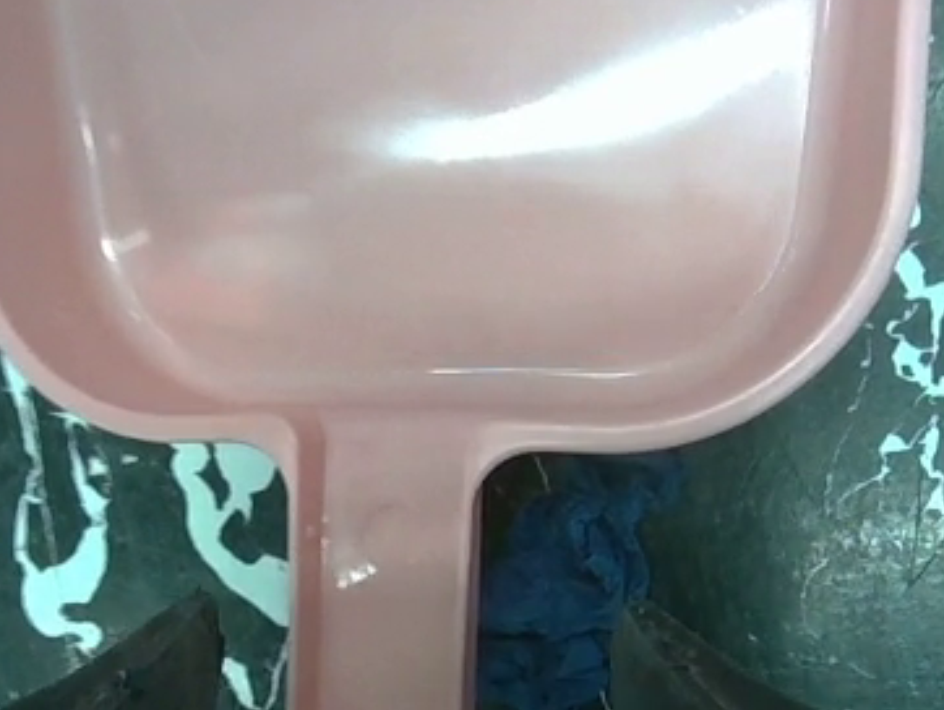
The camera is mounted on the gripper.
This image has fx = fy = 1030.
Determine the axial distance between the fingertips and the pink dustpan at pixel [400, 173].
6.3 cm
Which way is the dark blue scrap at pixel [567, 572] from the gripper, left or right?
Right
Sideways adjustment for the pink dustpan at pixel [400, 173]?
Left by 0.2 cm
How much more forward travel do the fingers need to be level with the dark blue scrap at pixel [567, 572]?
1.4 cm
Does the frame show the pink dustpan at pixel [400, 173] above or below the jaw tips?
Above
